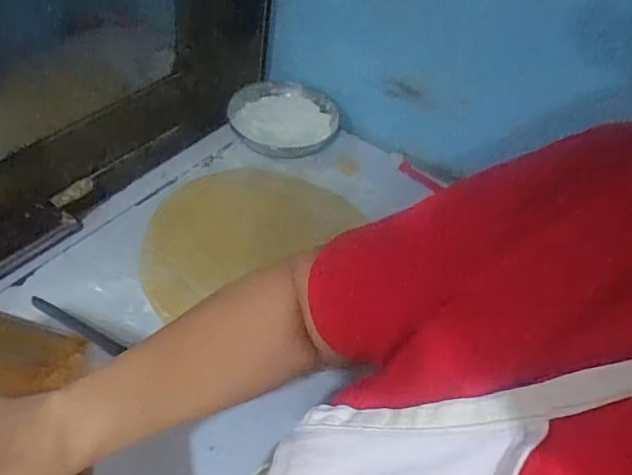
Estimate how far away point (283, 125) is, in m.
1.224
